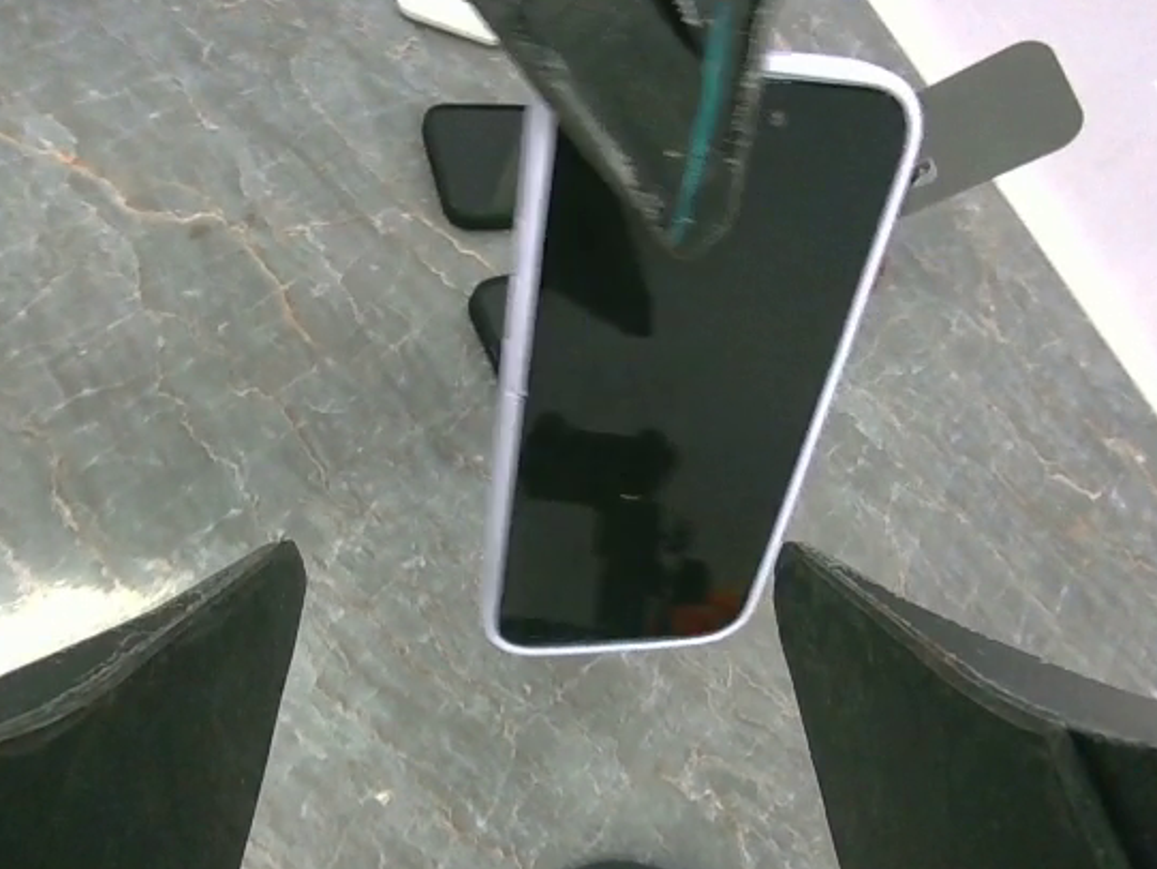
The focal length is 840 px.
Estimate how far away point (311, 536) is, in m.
0.351
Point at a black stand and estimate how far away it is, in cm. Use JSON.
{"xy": [1006, 114], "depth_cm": 43.5}
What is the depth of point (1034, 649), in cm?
46.7
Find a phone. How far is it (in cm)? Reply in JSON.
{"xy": [668, 382], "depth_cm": 18.0}
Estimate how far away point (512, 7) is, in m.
0.121
